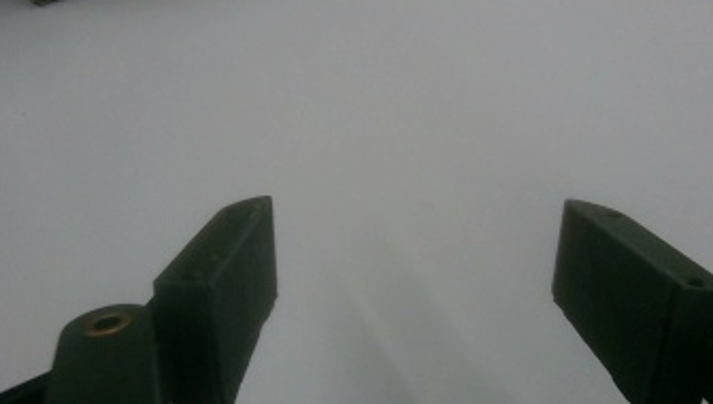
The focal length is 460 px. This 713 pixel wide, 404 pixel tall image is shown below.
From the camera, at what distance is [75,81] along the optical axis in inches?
10.45

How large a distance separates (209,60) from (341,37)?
0.082m

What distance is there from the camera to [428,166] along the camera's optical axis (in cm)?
23.0

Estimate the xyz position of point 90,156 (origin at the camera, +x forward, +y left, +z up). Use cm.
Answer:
(23.4, 13.2, 2.3)

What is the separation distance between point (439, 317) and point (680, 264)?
12.2 cm

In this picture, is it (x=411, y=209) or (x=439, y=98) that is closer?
(x=411, y=209)

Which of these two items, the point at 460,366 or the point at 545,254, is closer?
the point at 460,366

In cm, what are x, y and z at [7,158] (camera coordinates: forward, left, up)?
(23.3, 17.2, 2.2)

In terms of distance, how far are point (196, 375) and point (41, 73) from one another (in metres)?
0.274

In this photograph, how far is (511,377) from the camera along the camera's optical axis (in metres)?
0.172

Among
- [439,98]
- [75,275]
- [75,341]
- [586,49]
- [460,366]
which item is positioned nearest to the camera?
[75,341]

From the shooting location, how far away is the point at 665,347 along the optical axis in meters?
0.068

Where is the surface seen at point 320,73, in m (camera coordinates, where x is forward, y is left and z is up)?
(0.271, 0.021, 0.076)

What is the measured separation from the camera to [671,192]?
8.70 inches

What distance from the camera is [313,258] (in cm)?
20.1

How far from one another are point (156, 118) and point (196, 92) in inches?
1.05

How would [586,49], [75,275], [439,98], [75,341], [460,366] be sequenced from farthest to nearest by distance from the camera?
[586,49] → [439,98] → [75,275] → [460,366] → [75,341]

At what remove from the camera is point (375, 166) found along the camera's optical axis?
23.0 cm

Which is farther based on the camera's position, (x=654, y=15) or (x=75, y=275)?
(x=654, y=15)

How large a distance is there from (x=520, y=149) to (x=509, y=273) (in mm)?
73

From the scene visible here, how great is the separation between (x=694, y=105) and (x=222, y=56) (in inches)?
10.97

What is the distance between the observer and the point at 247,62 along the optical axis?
0.907 feet

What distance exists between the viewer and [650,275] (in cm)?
7.1
